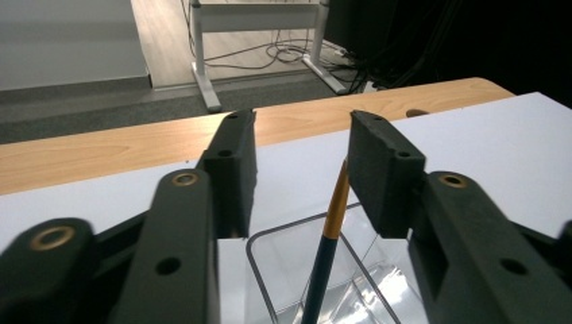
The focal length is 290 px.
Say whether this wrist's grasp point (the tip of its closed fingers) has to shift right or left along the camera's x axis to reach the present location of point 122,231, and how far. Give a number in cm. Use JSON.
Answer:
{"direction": "left", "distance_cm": 4.4}

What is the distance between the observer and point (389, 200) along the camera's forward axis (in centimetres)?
8.7

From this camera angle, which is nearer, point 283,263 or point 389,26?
point 283,263

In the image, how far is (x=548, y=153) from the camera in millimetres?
376

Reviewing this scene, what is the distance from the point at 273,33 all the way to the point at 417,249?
251.1 centimetres

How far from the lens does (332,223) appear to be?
12.7 cm

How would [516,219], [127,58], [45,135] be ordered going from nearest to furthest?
[516,219], [45,135], [127,58]

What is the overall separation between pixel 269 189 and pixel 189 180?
7.82 inches

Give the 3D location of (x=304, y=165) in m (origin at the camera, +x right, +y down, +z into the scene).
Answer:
(0.019, 0.003, 0.304)

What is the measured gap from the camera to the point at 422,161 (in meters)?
0.08

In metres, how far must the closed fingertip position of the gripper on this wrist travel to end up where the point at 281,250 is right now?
0.05

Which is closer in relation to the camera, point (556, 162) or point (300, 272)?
point (300, 272)

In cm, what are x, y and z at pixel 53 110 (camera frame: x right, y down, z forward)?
(-107.5, -24.1, 134.0)

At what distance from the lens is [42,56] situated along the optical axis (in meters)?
1.28

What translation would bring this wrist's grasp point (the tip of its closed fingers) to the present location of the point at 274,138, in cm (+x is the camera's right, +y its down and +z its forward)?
(-1.9, -2.5, 25.8)

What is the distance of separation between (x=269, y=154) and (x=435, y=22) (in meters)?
1.47

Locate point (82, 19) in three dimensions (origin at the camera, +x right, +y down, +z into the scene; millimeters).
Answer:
(-876, -615, 1252)

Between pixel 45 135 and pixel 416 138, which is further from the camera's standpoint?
pixel 45 135

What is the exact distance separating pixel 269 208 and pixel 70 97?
5.235 feet

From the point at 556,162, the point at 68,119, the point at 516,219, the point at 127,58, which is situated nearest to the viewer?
the point at 516,219

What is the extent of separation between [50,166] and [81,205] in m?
0.09

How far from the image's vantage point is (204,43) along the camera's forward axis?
2058 millimetres

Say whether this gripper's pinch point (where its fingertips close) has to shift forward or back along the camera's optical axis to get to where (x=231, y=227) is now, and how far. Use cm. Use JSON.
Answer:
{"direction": "back", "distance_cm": 2.1}

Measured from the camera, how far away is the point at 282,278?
15.9cm

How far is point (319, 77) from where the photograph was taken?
6.234 feet

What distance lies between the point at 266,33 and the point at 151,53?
0.92 m

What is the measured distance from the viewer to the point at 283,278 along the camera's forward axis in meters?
0.16
